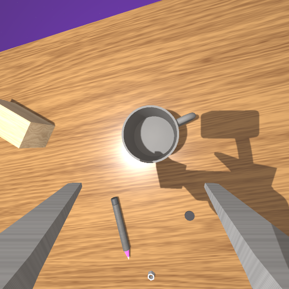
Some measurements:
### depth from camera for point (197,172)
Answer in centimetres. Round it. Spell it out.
Twenty-eight centimetres

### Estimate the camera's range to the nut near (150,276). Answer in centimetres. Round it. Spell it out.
Thirty centimetres

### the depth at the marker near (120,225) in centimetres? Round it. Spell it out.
Twenty-nine centimetres

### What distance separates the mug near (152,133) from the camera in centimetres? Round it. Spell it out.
Twenty-nine centimetres

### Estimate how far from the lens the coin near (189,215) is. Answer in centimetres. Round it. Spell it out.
Twenty-eight centimetres

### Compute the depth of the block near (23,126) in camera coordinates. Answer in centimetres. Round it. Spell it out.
Twenty-seven centimetres

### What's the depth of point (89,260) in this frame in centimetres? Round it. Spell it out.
Thirty-two centimetres

